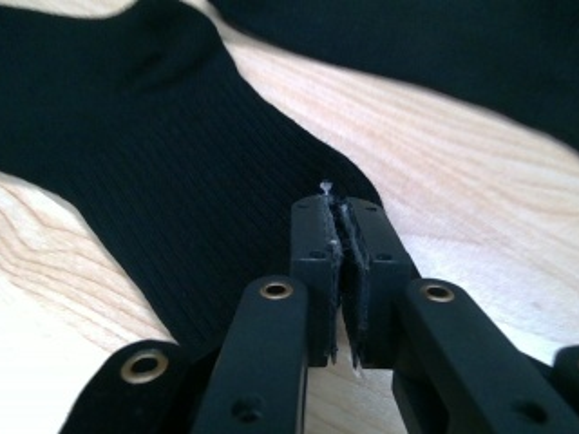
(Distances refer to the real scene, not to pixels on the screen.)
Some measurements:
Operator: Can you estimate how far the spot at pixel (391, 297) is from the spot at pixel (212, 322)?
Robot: 1.7 inches.
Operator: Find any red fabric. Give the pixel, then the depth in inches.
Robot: Red fabric not found.
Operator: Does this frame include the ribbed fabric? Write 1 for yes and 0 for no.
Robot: 1
